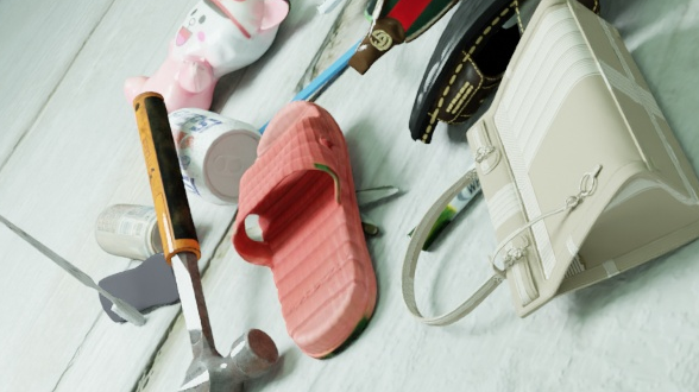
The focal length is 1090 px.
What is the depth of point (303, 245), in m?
0.792
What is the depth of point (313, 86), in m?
1.004
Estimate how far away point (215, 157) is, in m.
0.971
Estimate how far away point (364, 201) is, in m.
0.873
